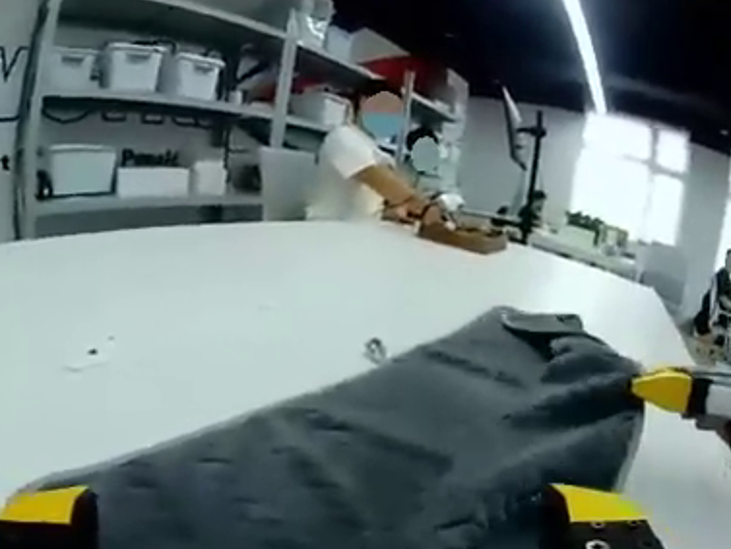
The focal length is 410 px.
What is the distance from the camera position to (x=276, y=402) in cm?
30.7

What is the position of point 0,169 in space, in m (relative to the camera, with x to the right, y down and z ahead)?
(-2.024, -0.673, 1.588)

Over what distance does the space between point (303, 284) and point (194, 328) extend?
0.251 metres

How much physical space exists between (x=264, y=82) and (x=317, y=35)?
62.1 centimetres

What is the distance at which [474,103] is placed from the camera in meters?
5.928

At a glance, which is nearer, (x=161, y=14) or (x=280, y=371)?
(x=280, y=371)

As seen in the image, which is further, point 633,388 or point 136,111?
point 136,111

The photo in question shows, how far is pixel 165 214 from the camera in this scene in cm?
264.1

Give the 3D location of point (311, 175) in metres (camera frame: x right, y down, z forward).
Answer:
(-0.232, -0.438, 1.767)

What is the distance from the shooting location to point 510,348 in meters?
0.493

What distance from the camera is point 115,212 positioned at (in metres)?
2.293

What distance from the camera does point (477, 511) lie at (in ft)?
0.681

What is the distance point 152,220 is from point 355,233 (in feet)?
6.306

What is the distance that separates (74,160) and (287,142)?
177.0 centimetres

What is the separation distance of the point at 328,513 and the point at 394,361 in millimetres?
218

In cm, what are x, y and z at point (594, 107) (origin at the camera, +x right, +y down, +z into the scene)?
(348.8, -255.2, 513.1)

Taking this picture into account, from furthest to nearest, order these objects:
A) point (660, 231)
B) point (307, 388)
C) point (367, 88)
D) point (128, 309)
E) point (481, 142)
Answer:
point (481, 142)
point (660, 231)
point (367, 88)
point (128, 309)
point (307, 388)

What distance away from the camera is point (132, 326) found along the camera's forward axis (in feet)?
1.264

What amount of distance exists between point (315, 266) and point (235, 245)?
0.684ft

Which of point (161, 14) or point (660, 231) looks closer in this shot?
point (161, 14)

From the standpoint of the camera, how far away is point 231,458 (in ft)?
0.731

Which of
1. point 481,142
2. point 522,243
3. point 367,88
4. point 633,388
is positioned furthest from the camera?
point 481,142

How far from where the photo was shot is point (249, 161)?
3032 millimetres
